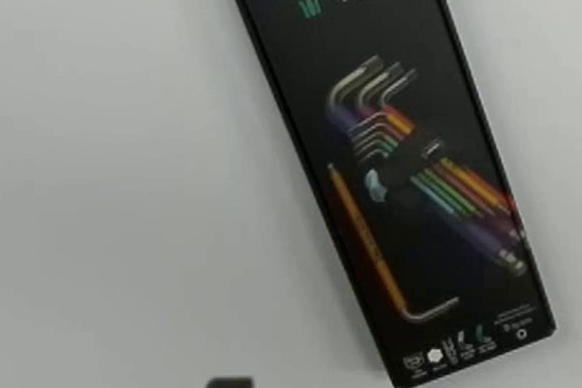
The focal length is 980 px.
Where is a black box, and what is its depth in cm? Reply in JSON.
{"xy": [343, 6], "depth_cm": 48.6}
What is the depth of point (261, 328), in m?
0.569
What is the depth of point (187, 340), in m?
0.568
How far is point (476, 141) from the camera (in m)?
0.509
